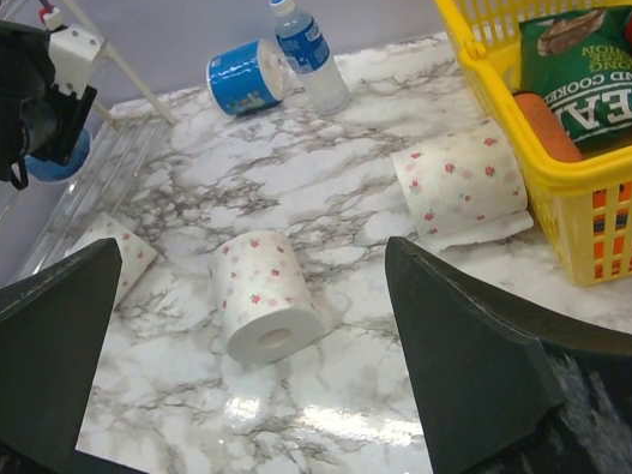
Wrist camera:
[request] If the arm was aimed at the white red-dotted paper towel roll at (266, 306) but stopped at the green packet at (578, 63), on which side of its target did it miss, right or left? Return JSON.
[reply] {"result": "right"}
[request] Calling sorted(objects, key=lambda o: o.y) on pixel coordinates with y pointing down, which is last, the green packet at (578, 63) or the white red-dotted paper towel roll? Return JSON.
[reply] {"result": "the white red-dotted paper towel roll"}
[request] If a cursor that belongs on the green packet at (578, 63) sat on the white red-dotted paper towel roll instead, which way would it be off, right or left? Return JSON.
[reply] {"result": "left"}
